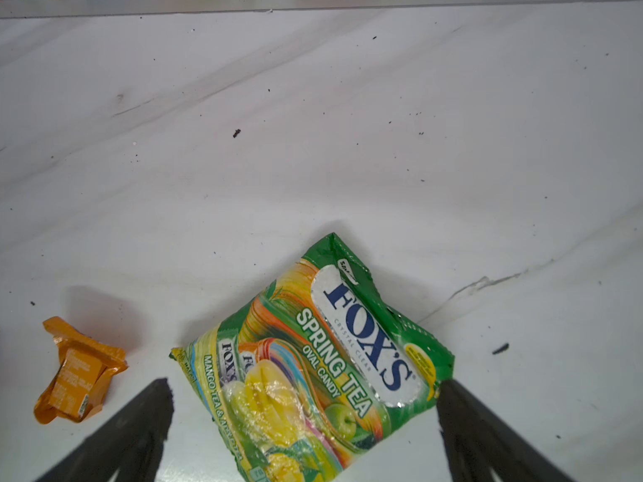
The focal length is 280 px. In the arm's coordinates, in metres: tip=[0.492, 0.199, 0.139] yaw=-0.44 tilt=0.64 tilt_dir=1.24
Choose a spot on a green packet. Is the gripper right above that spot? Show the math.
Green packet: at (315, 367)
Spot straight below the gripper: (315, 346)
Offset right in the image ~ -0.001 m
Offset up in the image ~ -0.013 m
Image right, in the arm's axes = (cos(yaw), sin(yaw)) = (cos(-0.44), sin(-0.44)) = (0.905, -0.426)
Image up, in the arm's axes = (-sin(yaw), cos(yaw)) = (0.426, 0.905)
Move = offset right * image right + offset up * image up = -0.001 * (0.905, -0.426) + (-0.013) * (0.426, 0.905) = (-0.006, -0.011) m
New position = tip + move = (0.492, 0.199) + (-0.006, -0.011) = (0.486, 0.188) m
Distance to move = sqrt((-0.006)**2 + (-0.011)**2) = 0.013 m
Lined up (within 0.02 m)? 0.013 < 0.02, so yes
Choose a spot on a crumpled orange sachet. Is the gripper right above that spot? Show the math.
Crumpled orange sachet: at (78, 375)
Spot straight below the gripper: (315, 346)
Offset right in the image ~ -0.177 m
Offset up in the image ~ -0.026 m
Image right, in the arm's axes = (cos(yaw), sin(yaw)) = (cos(-0.44), sin(-0.44)) = (0.905, -0.426)
Image up, in the arm's axes = (-sin(yaw), cos(yaw)) = (0.426, 0.905)
Move = offset right * image right + offset up * image up = -0.177 * (0.905, -0.426) + (-0.026) * (0.426, 0.905) = (-0.171, 0.052) m
New position = tip + move = (0.492, 0.199) + (-0.171, 0.052) = (0.321, 0.251) m
Distance to move = sqrt((-0.171)**2 + 0.052**2) = 0.179 m
Lined up (within 0.02 m)? 0.179 >= 0.02, so no
